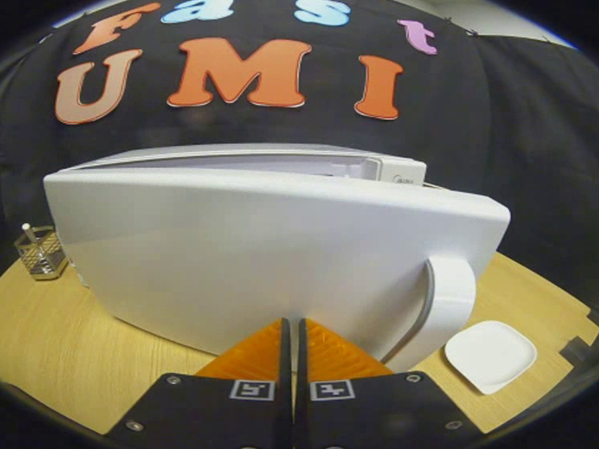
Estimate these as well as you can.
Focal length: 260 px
Is the distance from the camera to the empty white plate at pixel (489, 355) greater than the distance to point (224, 88)?
No
I want to know how far point (104, 140) is from the camera. (in centimetres)
54.9 cm
Could you tell me how far apart the empty white plate at pixel (489, 355) and point (104, 140) really are, in centimetres?
97.7 cm
distance camera point (488, 82)
(in centimetres)
76.4 cm
What's the distance to point (436, 177) from the camera position, in centimetres?
88.2 cm
